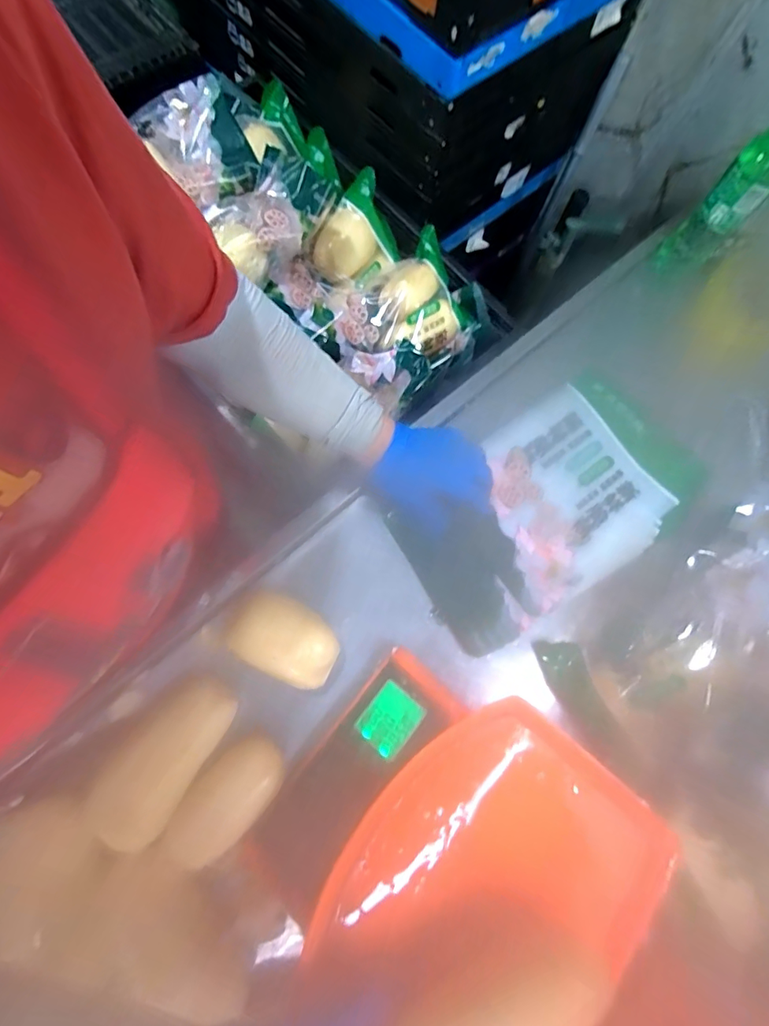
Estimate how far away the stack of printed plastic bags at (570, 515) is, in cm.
55.7
